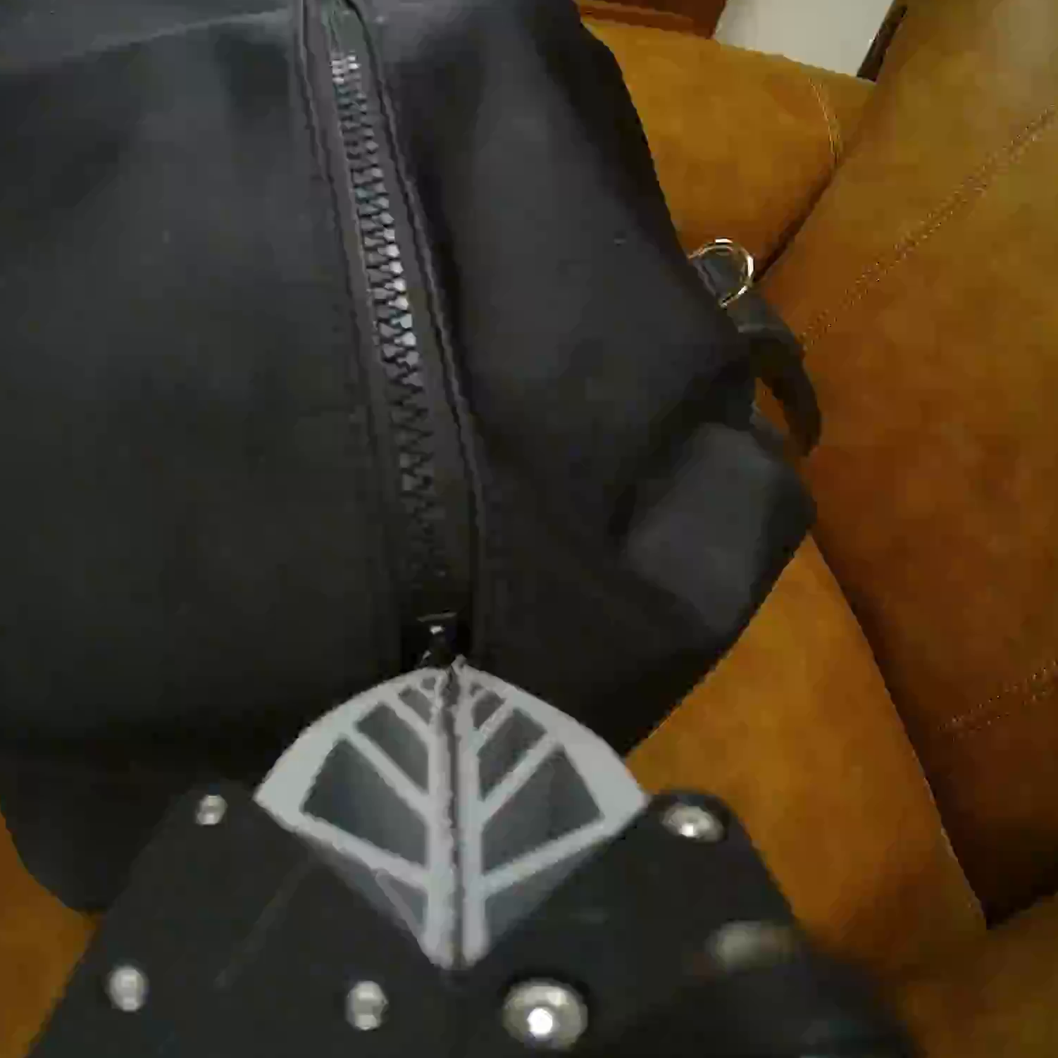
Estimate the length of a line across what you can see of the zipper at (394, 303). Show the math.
Actual size ≈ 1.5 cm
Edges: (356, 309), (434, 297)
Size in the image = √((434 − 356)² + (309 − 297)²) = 79 px
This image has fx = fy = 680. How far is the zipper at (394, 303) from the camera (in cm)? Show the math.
Depth = focal length × actual size / size in the image = 680 × 1.5 / 79 = 12.9 cm
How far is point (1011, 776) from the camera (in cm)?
33.8
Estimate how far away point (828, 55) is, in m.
1.772
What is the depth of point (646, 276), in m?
0.155
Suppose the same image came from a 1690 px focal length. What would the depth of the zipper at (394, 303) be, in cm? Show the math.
Depth = focal length × actual size / size in the image = 1690 × 1.5 / 79 = 32.1 cm
